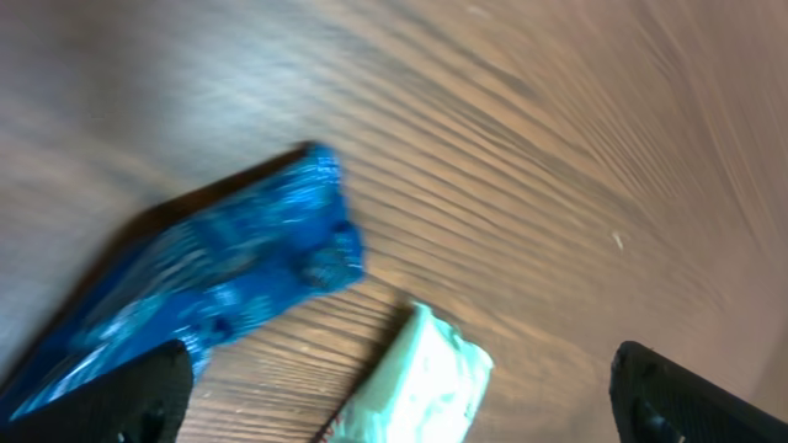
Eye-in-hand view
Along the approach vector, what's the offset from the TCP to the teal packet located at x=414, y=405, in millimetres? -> Estimated 57 mm.
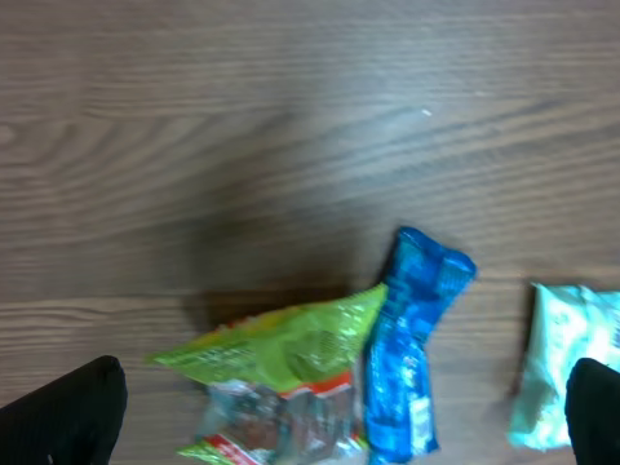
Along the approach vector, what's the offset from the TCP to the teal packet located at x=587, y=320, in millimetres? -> Estimated 160 mm.
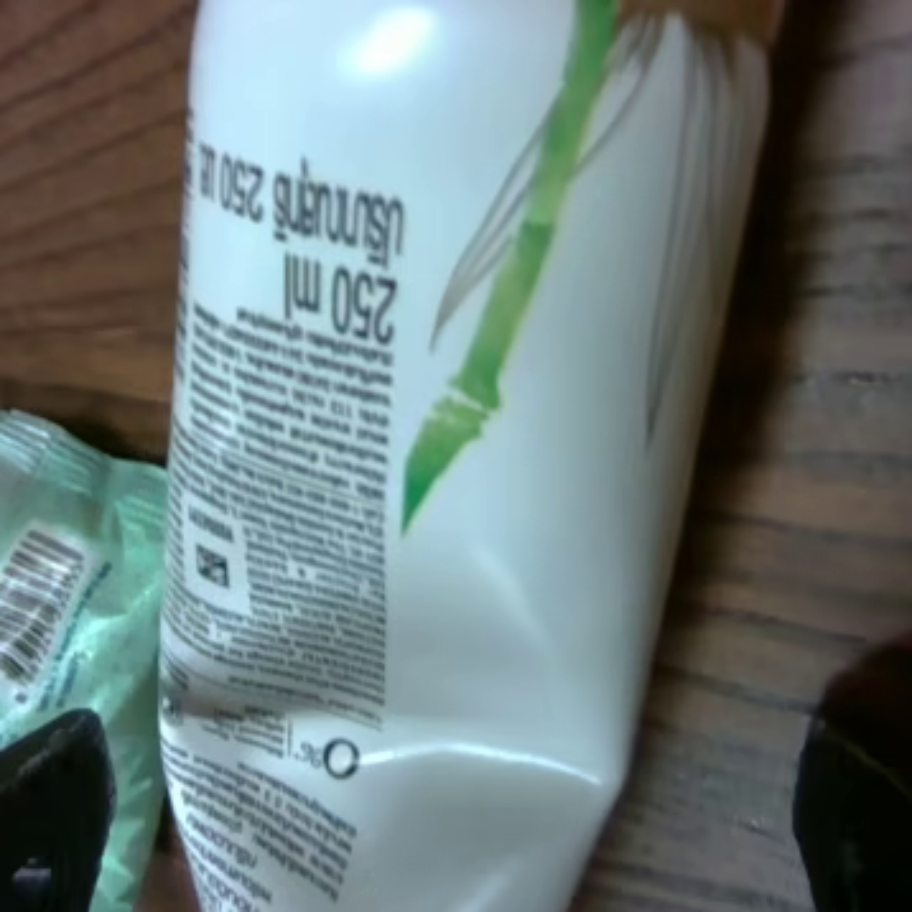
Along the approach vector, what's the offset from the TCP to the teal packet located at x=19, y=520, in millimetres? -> Estimated 52 mm.
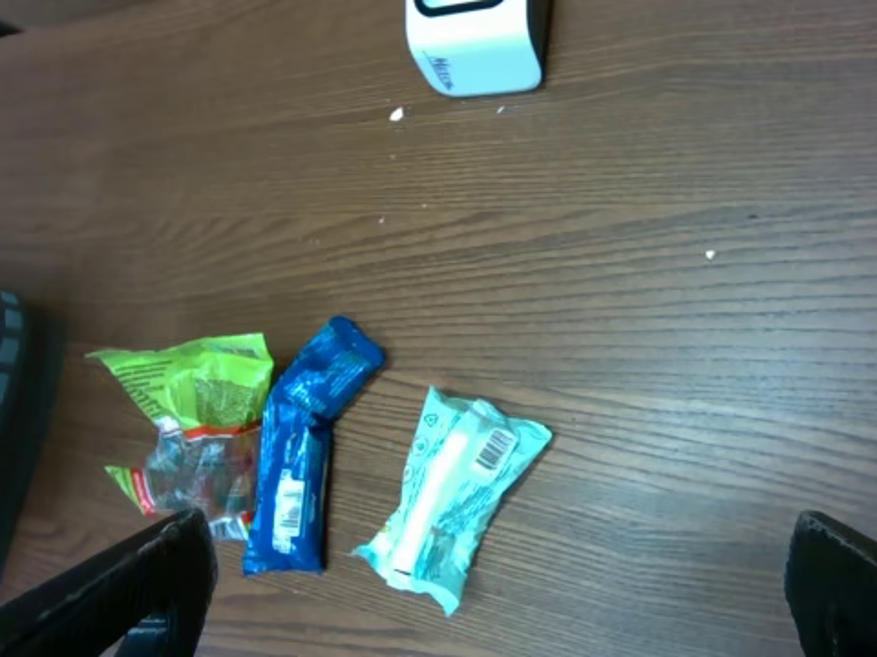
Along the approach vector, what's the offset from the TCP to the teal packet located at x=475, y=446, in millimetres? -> Estimated 220 mm.
